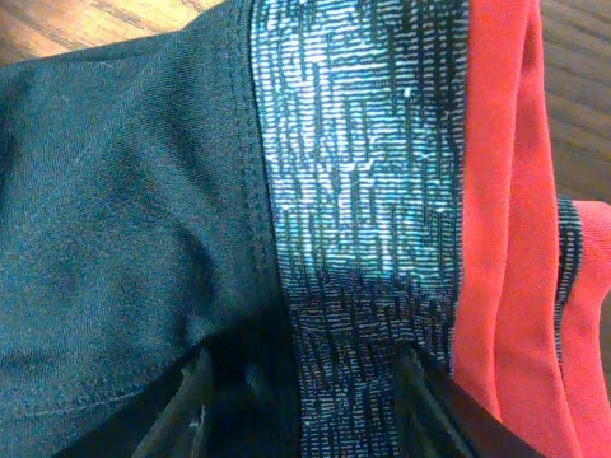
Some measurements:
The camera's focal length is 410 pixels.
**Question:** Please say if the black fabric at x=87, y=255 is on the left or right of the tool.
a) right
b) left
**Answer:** b)

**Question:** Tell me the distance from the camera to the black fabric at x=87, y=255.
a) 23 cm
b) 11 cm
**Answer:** b)

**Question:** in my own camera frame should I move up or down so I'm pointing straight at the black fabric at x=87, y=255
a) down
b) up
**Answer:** b)

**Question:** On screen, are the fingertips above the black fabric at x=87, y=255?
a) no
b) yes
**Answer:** a)

